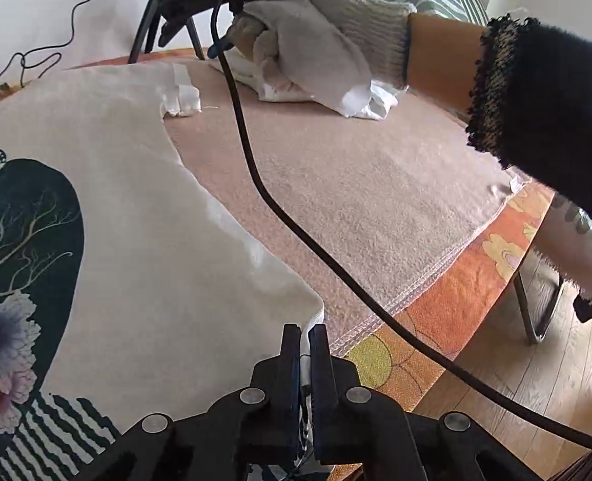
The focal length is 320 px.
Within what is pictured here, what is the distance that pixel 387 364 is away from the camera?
0.14 meters

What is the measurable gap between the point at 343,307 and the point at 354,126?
0.771 ft

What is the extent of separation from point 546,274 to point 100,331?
1228mm

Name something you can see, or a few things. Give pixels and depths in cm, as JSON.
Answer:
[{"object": "printed T-shirt", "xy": [147, 240], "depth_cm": 15.8}]

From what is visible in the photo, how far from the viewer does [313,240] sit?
0.19 metres

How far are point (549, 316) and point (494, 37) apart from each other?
0.92 meters

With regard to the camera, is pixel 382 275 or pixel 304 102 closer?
pixel 382 275

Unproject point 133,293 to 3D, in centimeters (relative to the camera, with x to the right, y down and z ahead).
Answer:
(-7.7, 2.4, 13.4)

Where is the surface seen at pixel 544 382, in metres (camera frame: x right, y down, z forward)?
(0.624, 0.353, 0.549)

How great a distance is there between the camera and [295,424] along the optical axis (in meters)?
0.07

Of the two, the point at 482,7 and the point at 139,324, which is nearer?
the point at 139,324

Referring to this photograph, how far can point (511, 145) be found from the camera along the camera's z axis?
0.14m

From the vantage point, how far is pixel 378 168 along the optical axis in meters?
0.27

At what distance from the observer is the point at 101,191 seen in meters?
0.18

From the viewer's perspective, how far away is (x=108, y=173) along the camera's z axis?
0.19 meters

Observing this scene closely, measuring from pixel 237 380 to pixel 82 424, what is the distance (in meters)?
0.07

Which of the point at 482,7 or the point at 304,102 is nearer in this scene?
the point at 304,102

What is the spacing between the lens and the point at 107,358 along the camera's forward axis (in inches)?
4.29
